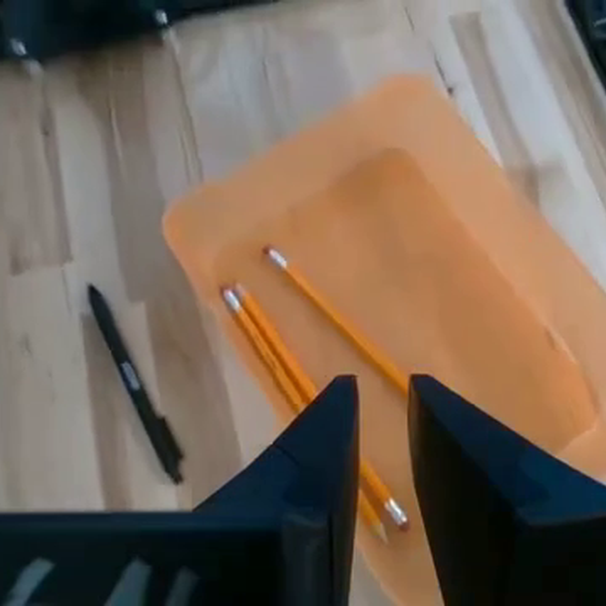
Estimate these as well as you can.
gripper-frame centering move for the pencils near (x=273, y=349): Left 0.051 m, then down 0.093 m.
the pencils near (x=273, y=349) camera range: 0.346 m.
